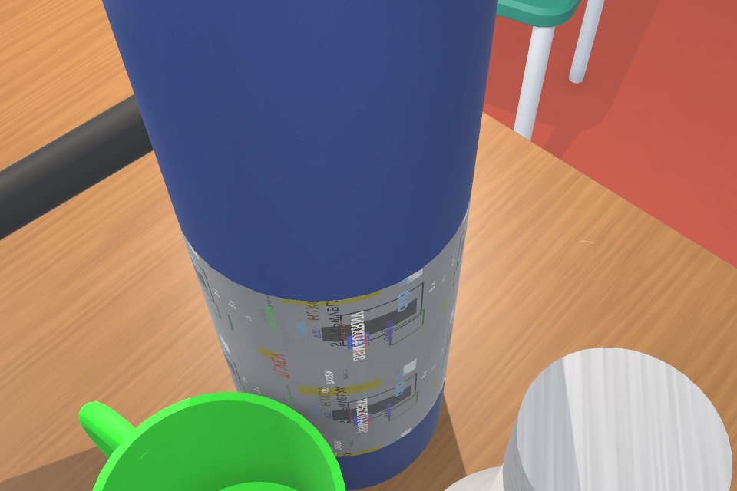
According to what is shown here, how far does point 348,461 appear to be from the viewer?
31.9 cm

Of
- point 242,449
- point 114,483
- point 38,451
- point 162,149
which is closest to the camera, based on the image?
point 162,149

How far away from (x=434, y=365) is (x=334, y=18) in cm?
16.7

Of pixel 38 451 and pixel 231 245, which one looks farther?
pixel 38 451

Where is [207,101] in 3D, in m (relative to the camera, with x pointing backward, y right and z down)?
(-0.163, -0.032, -0.028)

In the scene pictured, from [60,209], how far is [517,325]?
9.53 inches

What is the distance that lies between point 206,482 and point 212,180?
0.606 feet

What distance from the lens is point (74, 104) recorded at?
47.7 centimetres

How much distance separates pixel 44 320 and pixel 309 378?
0.635ft

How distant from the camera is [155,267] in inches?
16.24

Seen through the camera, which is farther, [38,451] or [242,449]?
[38,451]

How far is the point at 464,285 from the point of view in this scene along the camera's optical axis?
40.4 centimetres

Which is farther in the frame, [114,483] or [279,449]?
[279,449]

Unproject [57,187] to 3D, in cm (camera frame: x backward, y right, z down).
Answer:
(-30.9, -11.6, -2.2)

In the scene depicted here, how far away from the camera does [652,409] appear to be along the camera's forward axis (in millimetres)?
120

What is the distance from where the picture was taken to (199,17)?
153mm

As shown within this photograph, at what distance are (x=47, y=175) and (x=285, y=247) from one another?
0.147 metres

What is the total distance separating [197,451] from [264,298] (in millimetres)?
110

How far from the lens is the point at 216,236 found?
0.208 m

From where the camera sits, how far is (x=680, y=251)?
413 mm

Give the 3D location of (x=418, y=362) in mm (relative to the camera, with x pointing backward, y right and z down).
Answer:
(-274, 17, 39)

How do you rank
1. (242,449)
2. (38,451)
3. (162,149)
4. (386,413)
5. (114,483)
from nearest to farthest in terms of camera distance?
(162,149)
(114,483)
(386,413)
(242,449)
(38,451)

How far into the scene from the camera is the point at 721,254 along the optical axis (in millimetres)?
1382
